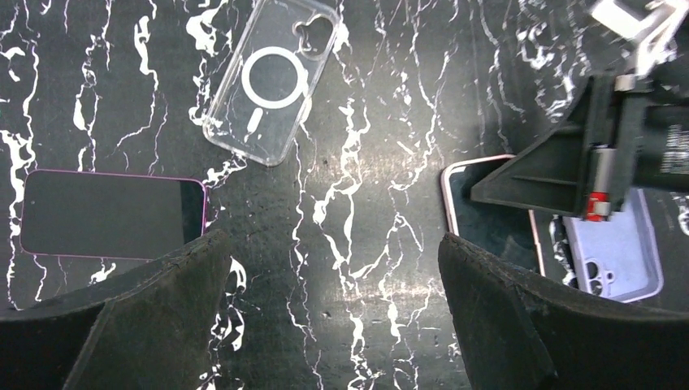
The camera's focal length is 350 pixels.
depth from camera for the purple-edged dark phone at column 110, row 213
Tell me briefly. 29.9 centimetres, roughly.
Please give distance of the spot at column 369, row 93 from the black marbled counter at column 365, row 162. Tell me briefly. Roughly 6.4 centimetres.
I want to know how far the purple-edged dark phone at column 110, row 213 is from the spot at column 563, row 136. Tell me briefly. Best guess: 36.3 centimetres.
What distance separates the spot at column 37, row 283 from the spot at column 437, row 242? Tell me briefly. Looks like 34.7 centimetres.
Checking: how far is the black marbled counter at column 365, row 162 from my camera right now? Tell me briefly. Estimated at 31.8 centimetres.
how far away is the spot at column 437, row 242 from the camera in this shot
Tell me briefly. Estimated at 31.9 centimetres.
Please tell me the depth of the spot at column 563, row 136 as seen from the camera. Tell me briefly. Roughly 24.6 centimetres from the viewpoint.
